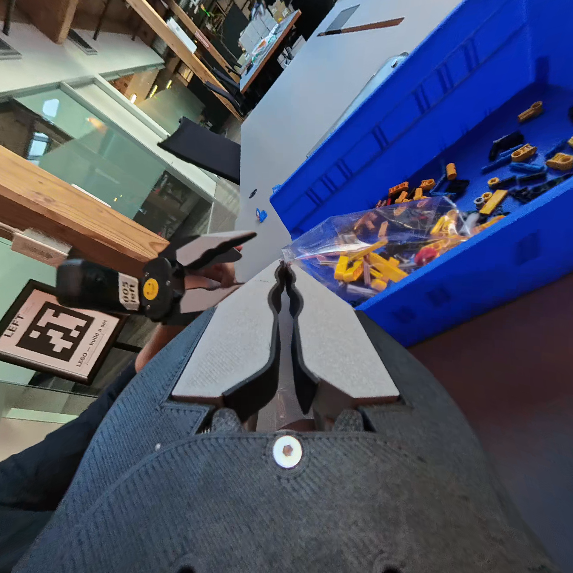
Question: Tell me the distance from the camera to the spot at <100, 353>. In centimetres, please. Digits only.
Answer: 79.6

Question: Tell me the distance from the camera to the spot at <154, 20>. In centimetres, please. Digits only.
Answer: 350.4

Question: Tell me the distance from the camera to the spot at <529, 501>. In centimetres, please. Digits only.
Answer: 12.9

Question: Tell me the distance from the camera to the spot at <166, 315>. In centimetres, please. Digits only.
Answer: 27.1

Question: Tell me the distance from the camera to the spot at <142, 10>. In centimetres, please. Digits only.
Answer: 341.6

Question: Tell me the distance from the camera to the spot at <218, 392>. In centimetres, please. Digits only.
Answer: 6.5

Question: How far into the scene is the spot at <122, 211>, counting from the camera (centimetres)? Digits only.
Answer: 330.5

